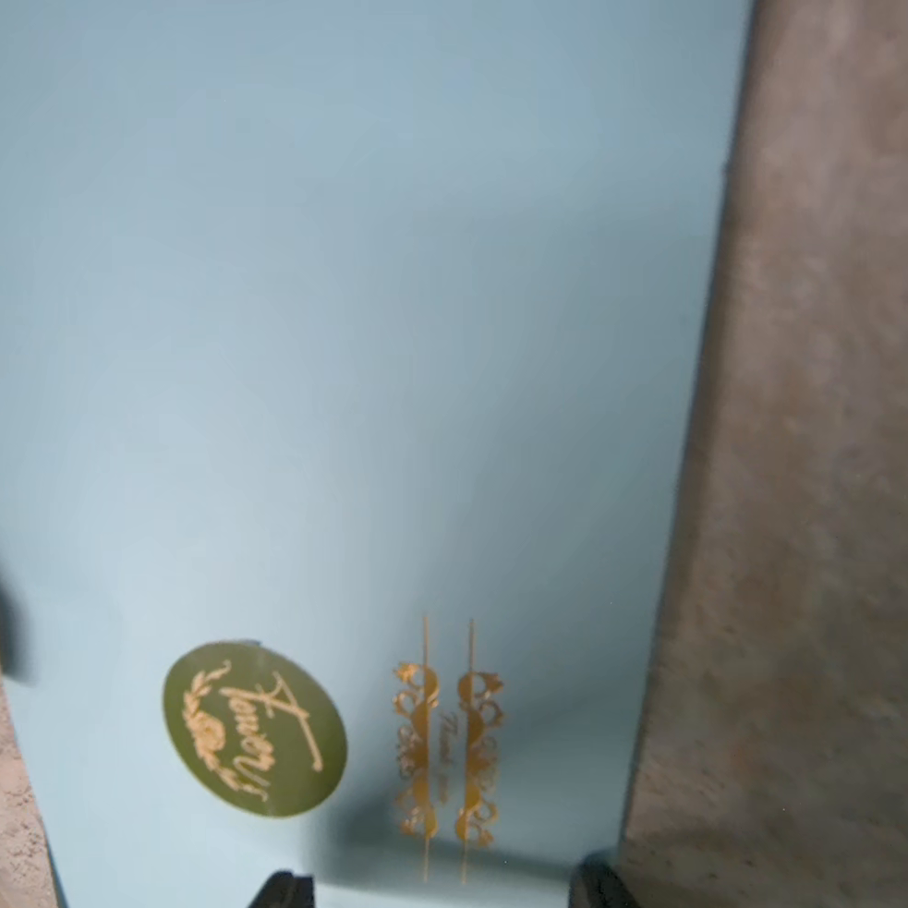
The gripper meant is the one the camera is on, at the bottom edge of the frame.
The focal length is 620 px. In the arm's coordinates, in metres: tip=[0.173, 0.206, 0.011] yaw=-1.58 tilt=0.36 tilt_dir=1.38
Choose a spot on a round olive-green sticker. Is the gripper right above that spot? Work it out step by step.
Round olive-green sticker: pixel (258, 732)
Going straight down, the gripper lands at: (453, 854)
Gap right in the picture ≈ -0.035 m
Gap up in the picture ≈ 0.016 m
Picture right, in the arm's axes = (cos(yaw), sin(yaw)) = (cos(-1.58), sin(-1.58)) = (-0.009, -1.000)
Picture up, in the arm's axes = (-sin(yaw), cos(yaw)) = (1.000, -0.009)
Move = gap right × picture right + gap up × picture up = -0.035 × (-0.009, -1.000) + 0.016 × (1.000, -0.009) = (0.016, 0.035) m
Goal = tip + move = (0.173, 0.206) + (0.016, 0.035) = (0.189, 0.241) m
Length of the move = √(0.016² + 0.035²) = 0.038 m
Lined up (within 0.02 m)? 0.038 ≥ 0.02, so no
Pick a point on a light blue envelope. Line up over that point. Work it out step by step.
Light blue envelope: pixel (295, 385)
Going straight down, the gripper lands at: (453, 854)
Gap right in the picture ≈ -0.021 m
Gap up in the picture ≈ 0.071 m
Picture right, in the arm's axes = (cos(yaw), sin(yaw)) = (cos(-1.58), sin(-1.58)) = (-0.009, -1.000)
Picture up, in the arm's axes = (-sin(yaw), cos(yaw)) = (1.000, -0.009)
Move = gap right × picture right + gap up × picture up = -0.021 × (-0.009, -1.000) + 0.071 × (1.000, -0.009) = (0.071, 0.020) m
Goal = tip + move = (0.173, 0.206) + (0.071, 0.020) = (0.244, 0.226) m
Length of the move = √(0.071² + 0.020²) = 0.074 m
Already lined up (within 0.02 m)? 0.074 ≥ 0.02, so no
